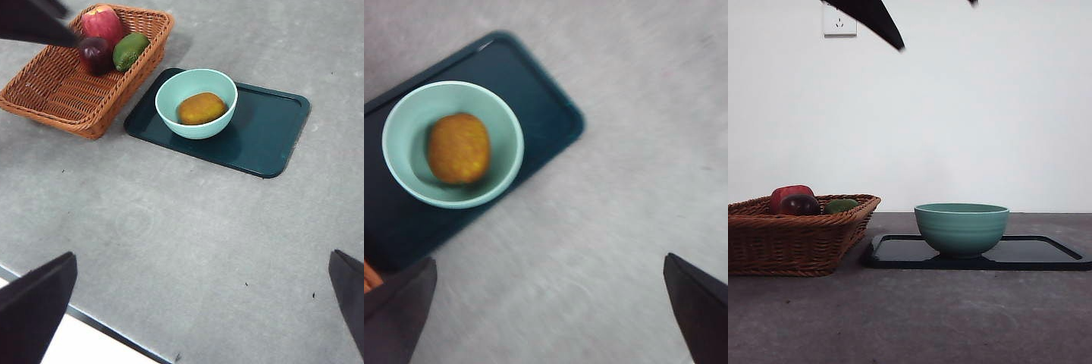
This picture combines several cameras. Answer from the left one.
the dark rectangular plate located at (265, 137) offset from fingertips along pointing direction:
39.5 centimetres.
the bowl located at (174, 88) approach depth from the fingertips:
44.3 centimetres.
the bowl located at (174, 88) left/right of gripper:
Left.
